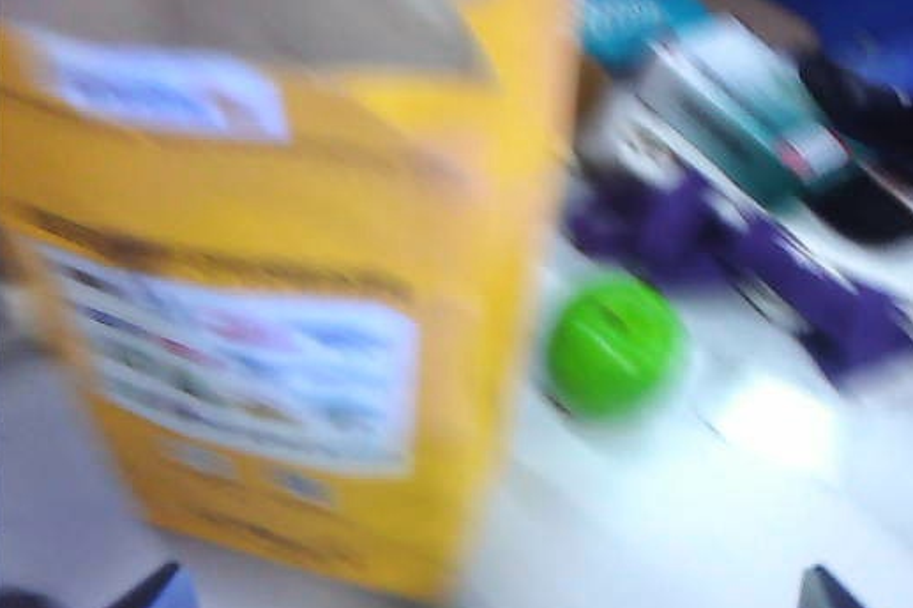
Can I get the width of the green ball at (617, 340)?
0.082 m
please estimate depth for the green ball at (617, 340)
0.427 m
